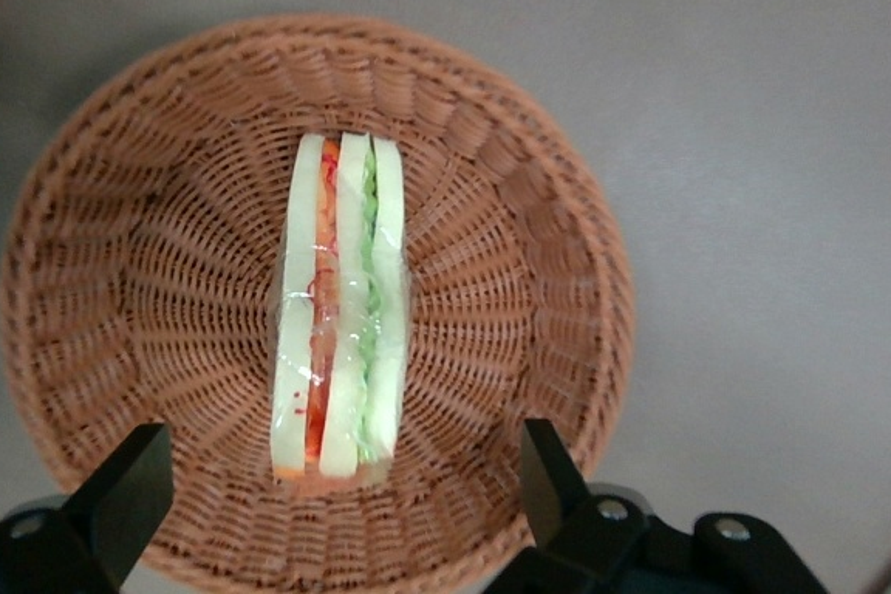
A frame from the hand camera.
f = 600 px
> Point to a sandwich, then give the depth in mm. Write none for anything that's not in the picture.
<341, 307>, 235 millimeters
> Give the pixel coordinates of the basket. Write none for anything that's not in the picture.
<115, 238>
